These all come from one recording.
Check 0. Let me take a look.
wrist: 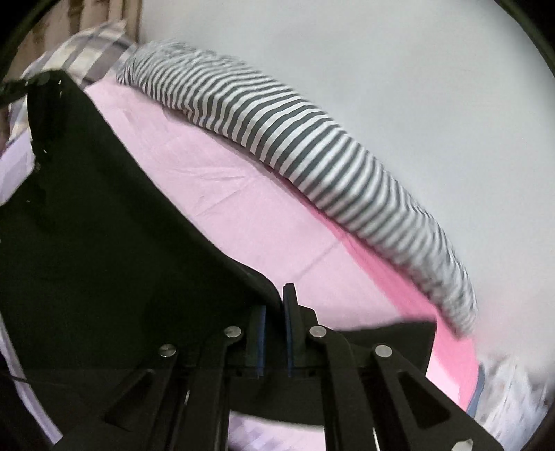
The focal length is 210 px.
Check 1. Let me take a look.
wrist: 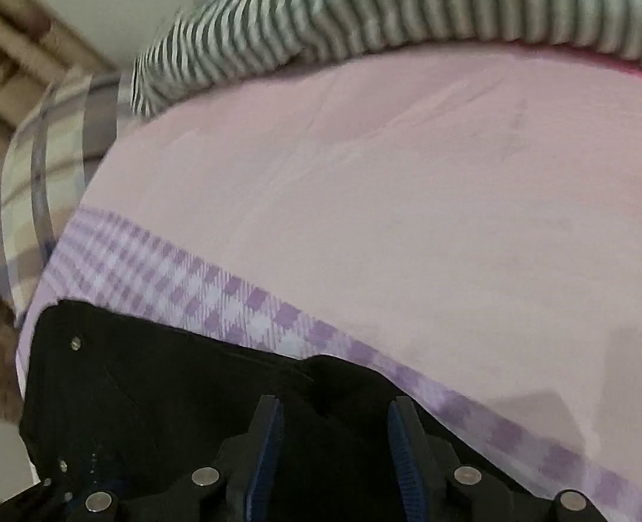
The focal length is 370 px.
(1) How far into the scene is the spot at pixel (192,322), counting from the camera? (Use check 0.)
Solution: It's roughly 0.139 meters from the lens.
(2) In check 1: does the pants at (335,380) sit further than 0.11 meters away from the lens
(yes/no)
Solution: Yes
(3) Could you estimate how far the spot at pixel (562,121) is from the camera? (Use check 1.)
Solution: It's 0.173 meters away.
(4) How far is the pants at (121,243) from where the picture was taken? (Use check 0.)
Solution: Around 0.147 meters.
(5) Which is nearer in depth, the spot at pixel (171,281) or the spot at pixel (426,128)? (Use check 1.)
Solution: Should be the spot at pixel (426,128).
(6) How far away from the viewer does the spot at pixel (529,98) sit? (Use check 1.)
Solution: The spot at pixel (529,98) sits about 0.191 meters away.
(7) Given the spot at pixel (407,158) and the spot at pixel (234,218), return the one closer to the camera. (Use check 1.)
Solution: The spot at pixel (407,158) is the nearer one.
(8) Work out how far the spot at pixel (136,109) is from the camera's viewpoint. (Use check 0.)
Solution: Somewhere near 0.295 meters.
